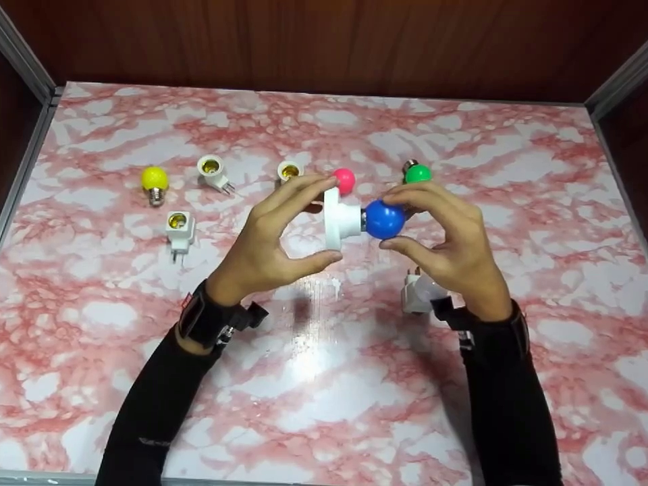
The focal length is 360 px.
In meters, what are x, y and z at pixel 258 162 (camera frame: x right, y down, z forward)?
(-0.125, -0.152, 0.667)

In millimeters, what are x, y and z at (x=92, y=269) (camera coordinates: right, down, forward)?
(-379, 43, 542)

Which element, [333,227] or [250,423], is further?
[250,423]

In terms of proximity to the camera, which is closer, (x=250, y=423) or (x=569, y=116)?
(x=250, y=423)

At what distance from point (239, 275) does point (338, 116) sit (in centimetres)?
48.4

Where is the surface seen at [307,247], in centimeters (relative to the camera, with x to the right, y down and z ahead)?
(-2.9, 0.9, 61.0)

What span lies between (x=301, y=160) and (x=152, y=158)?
28.4 cm

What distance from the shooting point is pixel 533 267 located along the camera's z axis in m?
0.651

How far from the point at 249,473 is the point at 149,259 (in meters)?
0.352

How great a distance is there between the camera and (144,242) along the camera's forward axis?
22.63 inches

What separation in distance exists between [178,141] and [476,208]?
546mm

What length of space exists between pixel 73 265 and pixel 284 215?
419mm

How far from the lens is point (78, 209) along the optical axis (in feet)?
1.909

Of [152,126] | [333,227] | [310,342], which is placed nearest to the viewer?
[333,227]

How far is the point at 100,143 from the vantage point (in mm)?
640

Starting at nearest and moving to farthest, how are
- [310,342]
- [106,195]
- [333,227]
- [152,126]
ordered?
[333,227] < [310,342] < [106,195] < [152,126]

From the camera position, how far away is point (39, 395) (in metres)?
0.460

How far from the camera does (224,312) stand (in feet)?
1.229

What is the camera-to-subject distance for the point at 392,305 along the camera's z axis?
586mm

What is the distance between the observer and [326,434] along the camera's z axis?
49.7cm

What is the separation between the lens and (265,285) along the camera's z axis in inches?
14.46

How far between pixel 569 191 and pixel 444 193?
486mm

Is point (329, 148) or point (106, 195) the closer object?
point (106, 195)
